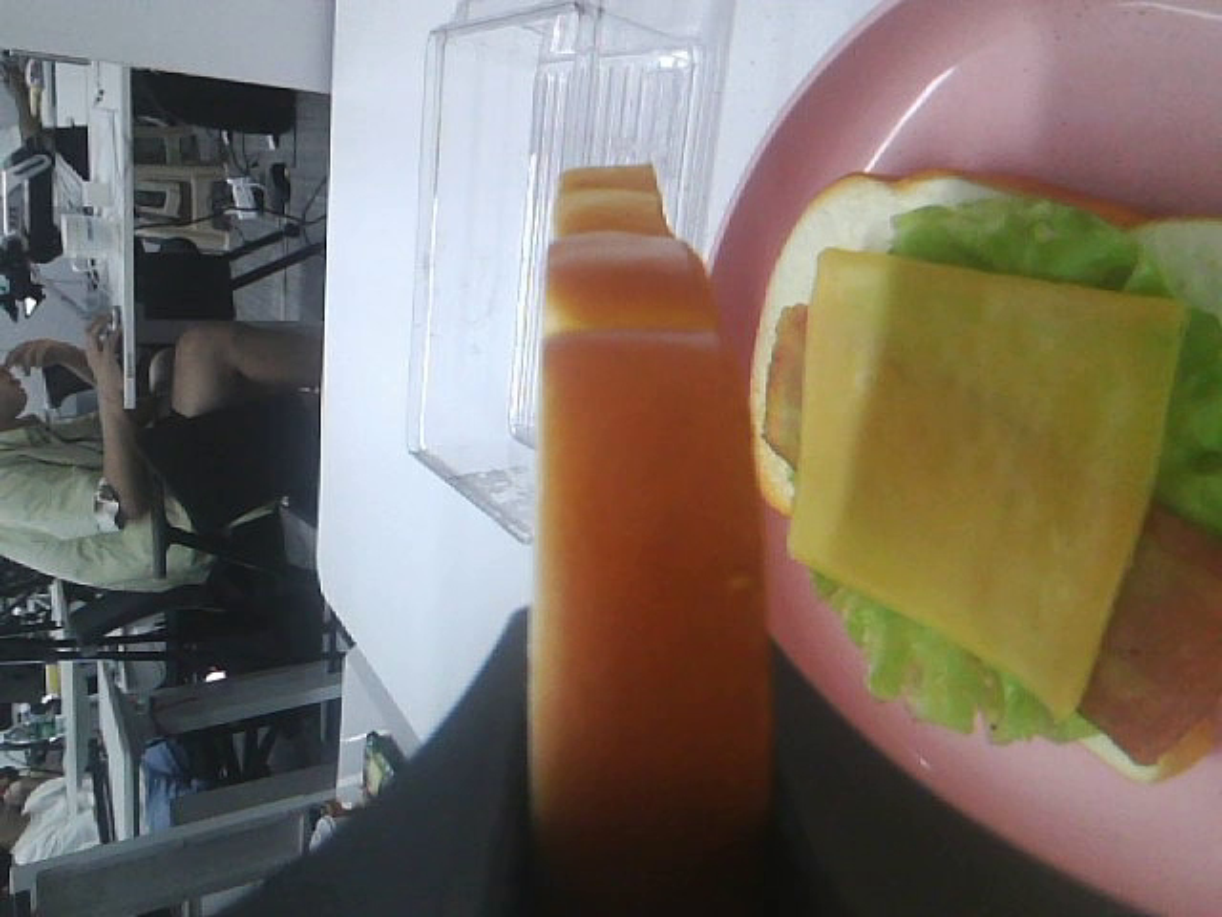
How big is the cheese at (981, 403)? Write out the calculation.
True span: about 8.0 cm
Edge pixels: (943, 632), (1002, 278)
Apparent span = sqrt((1002 - 943)^2 + (632 - 278)^2) = 359 px
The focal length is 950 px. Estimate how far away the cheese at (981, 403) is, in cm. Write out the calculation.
Distance from the camera = focal length * true span / apparent span = 950 * 8.0 / 359 = 21.2 cm
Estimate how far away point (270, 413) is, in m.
2.00
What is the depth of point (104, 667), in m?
2.46
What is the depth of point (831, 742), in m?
0.08
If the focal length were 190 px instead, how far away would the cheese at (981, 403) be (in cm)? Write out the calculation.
Distance from the camera = focal length * true span / apparent span = 190 * 8.0 / 359 = 4.2 cm
